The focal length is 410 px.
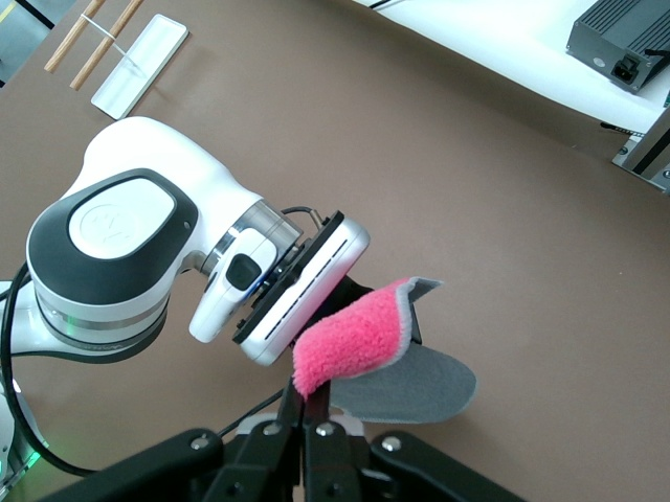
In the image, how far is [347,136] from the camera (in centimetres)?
66.8

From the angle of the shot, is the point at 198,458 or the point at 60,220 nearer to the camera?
the point at 198,458

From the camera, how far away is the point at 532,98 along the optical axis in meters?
0.596

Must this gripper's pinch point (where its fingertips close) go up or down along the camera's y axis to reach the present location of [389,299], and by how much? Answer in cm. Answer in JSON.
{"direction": "up", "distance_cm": 4.0}

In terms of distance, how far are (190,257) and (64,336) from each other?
108mm

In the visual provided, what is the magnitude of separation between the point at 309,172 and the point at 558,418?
19.39 inches

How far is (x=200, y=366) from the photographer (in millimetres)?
629

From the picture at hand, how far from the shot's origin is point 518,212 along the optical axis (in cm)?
55.6

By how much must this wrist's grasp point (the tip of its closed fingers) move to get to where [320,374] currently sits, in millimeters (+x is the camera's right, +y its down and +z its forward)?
(5, -14, -12)

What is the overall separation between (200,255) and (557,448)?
1.496ft

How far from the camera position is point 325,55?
729 millimetres

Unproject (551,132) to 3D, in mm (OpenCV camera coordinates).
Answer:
(305, -172, 574)

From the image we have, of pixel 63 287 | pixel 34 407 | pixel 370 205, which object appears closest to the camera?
pixel 63 287

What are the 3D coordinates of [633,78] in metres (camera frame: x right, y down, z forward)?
(0.402, -0.236, 0.544)

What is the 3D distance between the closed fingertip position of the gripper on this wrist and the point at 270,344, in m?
0.147

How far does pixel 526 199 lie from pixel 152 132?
0.474 meters

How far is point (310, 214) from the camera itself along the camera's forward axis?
0.638m

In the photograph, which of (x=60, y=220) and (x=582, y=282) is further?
(x=582, y=282)

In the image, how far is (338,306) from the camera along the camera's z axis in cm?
33.0

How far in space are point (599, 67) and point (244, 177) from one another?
0.568 metres

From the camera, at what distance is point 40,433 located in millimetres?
680

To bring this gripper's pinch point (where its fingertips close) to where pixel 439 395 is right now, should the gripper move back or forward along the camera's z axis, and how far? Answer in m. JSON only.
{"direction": "forward", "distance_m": 0.094}

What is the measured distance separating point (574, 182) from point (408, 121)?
0.840ft

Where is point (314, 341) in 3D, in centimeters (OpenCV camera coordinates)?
(-0.9, 3.5, 15.9)

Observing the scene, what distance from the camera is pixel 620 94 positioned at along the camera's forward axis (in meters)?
0.562

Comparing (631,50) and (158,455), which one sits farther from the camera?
(631,50)

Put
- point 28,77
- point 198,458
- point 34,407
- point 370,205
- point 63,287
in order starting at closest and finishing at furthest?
point 198,458 → point 63,287 → point 370,205 → point 34,407 → point 28,77
